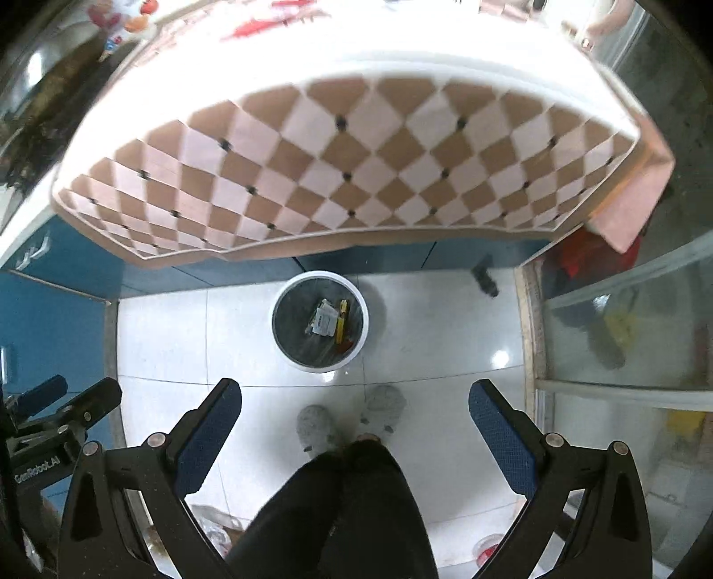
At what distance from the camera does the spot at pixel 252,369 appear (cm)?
91.0
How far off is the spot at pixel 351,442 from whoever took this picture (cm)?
82.2
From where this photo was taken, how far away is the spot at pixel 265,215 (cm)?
36.1
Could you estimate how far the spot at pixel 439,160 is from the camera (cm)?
27.7
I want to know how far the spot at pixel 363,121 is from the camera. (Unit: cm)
22.3
